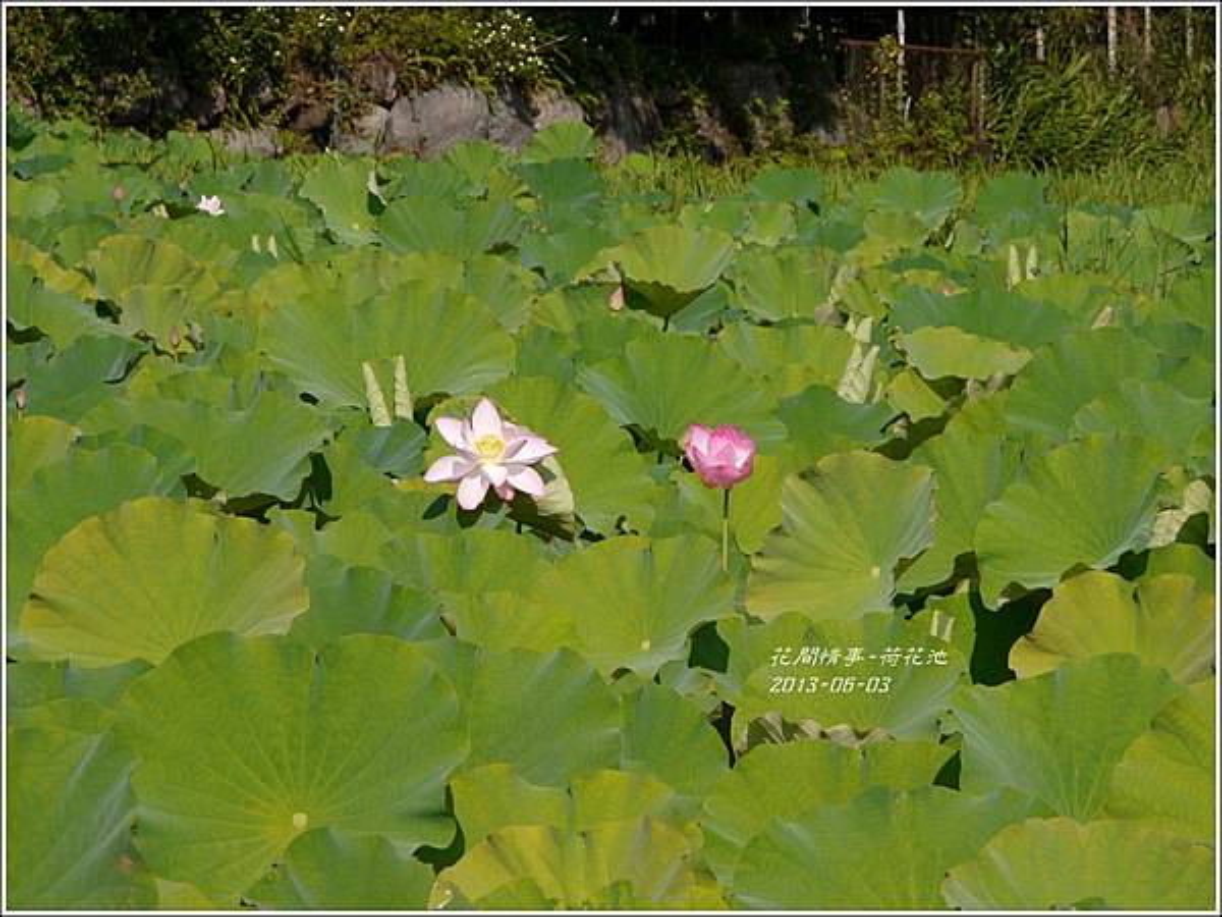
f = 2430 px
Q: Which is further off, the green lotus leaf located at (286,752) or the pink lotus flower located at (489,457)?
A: The pink lotus flower.
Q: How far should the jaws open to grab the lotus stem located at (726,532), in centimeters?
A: 1.1 centimeters.
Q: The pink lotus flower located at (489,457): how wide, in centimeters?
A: 22.7 centimeters.
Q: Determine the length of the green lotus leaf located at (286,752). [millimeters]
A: 474 millimeters.
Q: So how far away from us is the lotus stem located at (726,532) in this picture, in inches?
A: 176.7 inches.
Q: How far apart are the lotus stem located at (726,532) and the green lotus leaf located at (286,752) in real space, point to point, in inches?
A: 47.5 inches.
